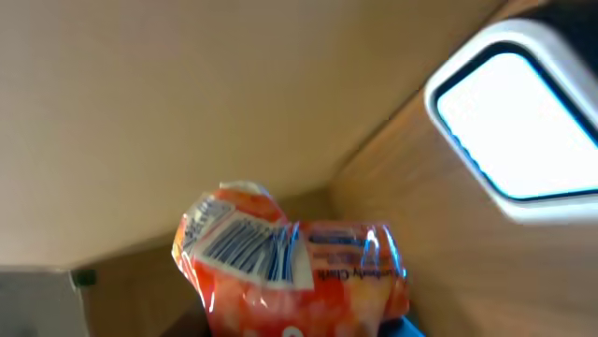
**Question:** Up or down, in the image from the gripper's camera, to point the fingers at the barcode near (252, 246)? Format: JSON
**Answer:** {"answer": "up"}

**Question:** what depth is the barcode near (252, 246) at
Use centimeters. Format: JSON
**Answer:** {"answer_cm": 6.9}

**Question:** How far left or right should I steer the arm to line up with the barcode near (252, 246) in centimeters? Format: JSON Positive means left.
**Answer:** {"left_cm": 1.0}

